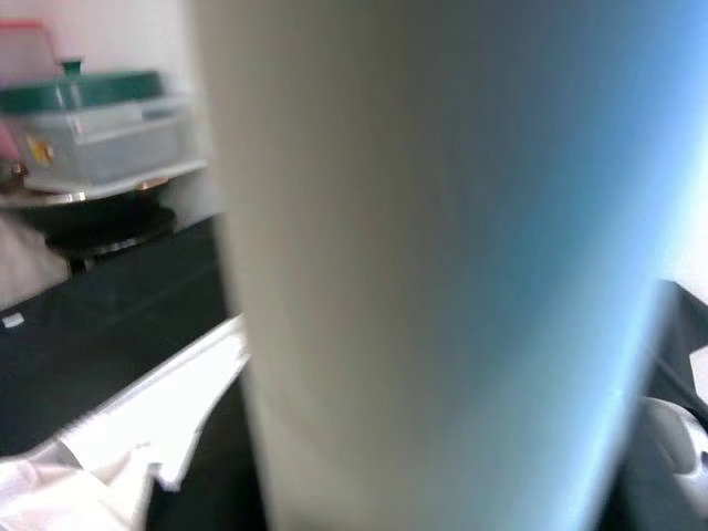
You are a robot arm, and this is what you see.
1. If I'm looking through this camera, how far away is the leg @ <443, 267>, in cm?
about 5.3 cm
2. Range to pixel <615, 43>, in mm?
about 44 mm
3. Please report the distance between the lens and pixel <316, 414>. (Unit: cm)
about 6.4 cm
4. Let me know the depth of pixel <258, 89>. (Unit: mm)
about 52 mm
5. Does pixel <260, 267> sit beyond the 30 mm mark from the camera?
yes
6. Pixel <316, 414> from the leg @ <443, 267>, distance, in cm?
about 2.8 cm
